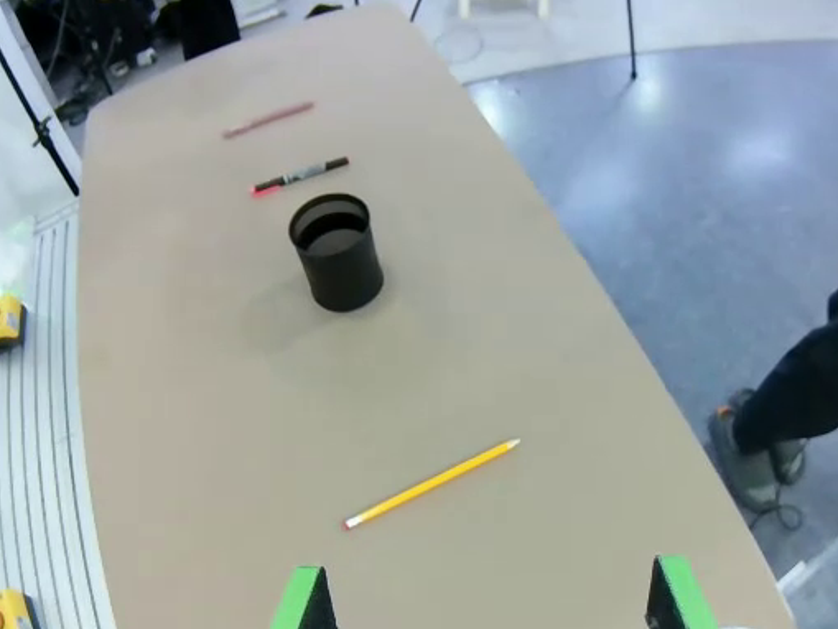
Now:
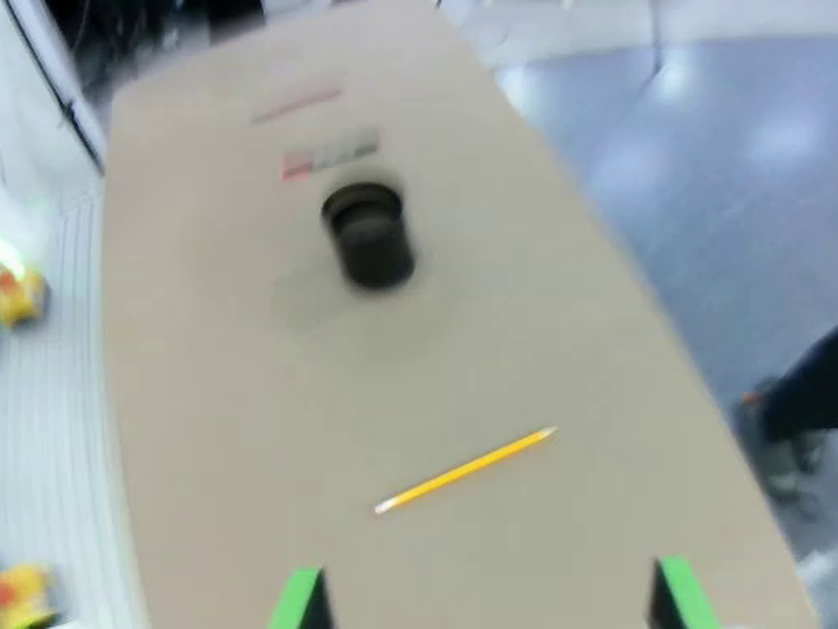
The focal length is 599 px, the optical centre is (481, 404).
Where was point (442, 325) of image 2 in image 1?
[412, 340]
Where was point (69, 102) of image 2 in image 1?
[44, 120]
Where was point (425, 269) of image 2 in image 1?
[395, 284]
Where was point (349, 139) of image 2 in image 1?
[320, 156]
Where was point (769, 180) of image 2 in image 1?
[743, 190]
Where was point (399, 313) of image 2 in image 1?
[370, 329]
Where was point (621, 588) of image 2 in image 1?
[598, 600]
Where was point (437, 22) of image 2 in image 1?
[407, 38]
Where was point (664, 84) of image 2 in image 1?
[638, 98]
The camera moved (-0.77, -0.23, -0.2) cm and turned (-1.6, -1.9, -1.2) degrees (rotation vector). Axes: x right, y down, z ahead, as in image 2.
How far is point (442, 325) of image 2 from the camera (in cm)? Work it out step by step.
Match in image 1: (412, 340)
Lens distortion: small
With the camera's turn undone = (412, 340) rotated by (1.6, 1.9, 1.2) degrees = (433, 322)
Parallax in x = 433 − 442 = -9 px, too small to triangulate
Estimated depth ≈ 60.5 cm
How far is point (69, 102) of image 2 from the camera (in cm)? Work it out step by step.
Match in image 1: (44, 120)
Lens distortion: too large to triangulate
Estimated depth ≈ 96.5 cm
